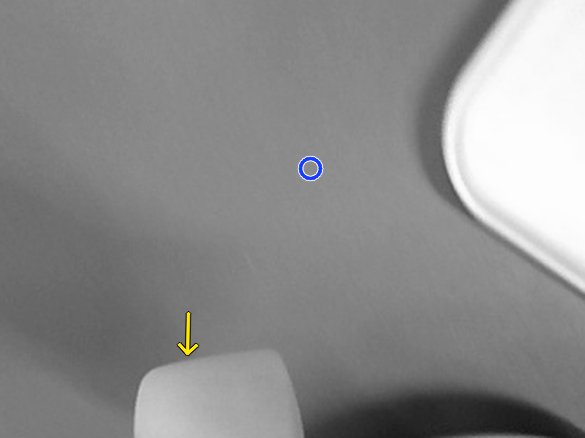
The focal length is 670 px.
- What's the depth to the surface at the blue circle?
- 9 in
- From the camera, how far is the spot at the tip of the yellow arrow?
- 9 in
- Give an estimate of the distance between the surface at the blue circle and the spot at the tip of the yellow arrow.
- 3 in
